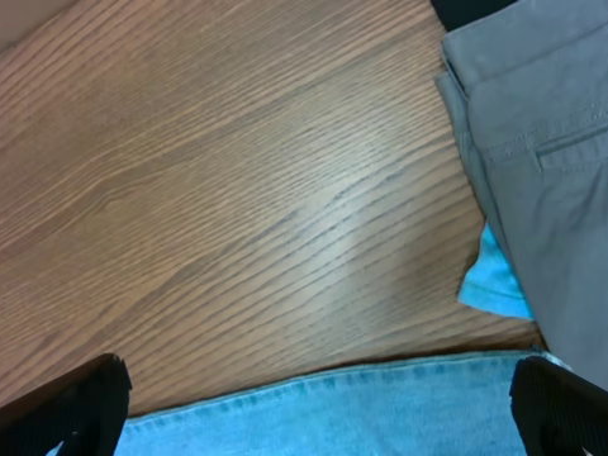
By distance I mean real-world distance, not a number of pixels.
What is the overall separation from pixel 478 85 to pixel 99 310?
37.3 cm

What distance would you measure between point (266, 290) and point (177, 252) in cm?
8.7

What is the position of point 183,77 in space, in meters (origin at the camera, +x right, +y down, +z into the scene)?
(-0.103, -0.129, 0.355)

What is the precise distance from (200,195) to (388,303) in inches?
7.18

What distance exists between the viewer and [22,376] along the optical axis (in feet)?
1.352

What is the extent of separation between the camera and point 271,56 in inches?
13.26

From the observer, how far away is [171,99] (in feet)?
1.175

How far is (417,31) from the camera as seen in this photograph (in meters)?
0.311

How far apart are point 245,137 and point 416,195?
0.149 metres

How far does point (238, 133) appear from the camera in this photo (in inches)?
13.67

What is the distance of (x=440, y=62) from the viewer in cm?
30.9

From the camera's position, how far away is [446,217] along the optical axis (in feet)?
1.032

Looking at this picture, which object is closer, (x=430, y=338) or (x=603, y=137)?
(x=603, y=137)

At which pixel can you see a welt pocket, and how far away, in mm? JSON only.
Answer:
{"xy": [603, 165], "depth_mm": 262}

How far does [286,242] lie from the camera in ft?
1.131

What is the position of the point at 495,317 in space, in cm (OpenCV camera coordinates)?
(14.9, 6.9, 31.1)

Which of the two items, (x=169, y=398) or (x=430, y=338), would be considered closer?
(x=430, y=338)

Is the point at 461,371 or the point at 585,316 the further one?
the point at 461,371
